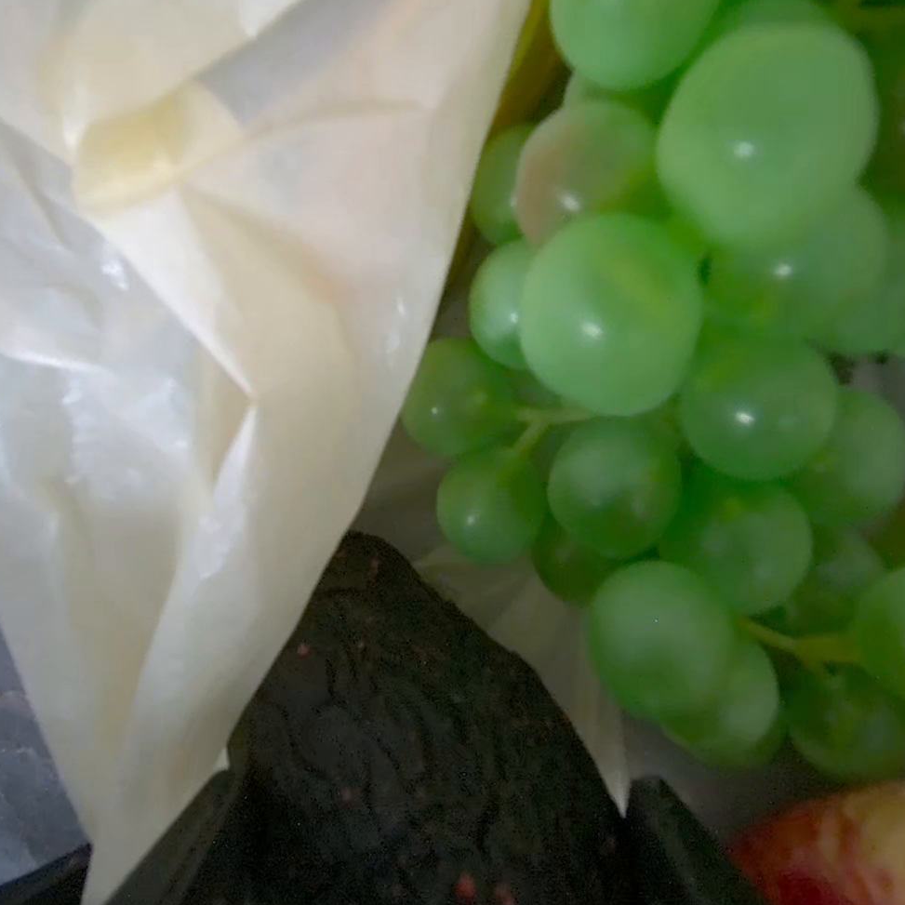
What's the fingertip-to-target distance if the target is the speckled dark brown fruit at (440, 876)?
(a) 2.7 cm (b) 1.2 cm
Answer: a
